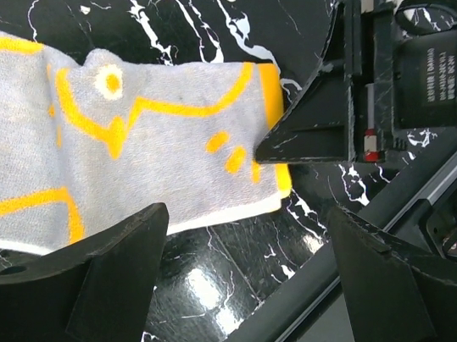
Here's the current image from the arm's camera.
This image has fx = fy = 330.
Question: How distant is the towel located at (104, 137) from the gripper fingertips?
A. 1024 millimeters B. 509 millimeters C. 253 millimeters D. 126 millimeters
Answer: D

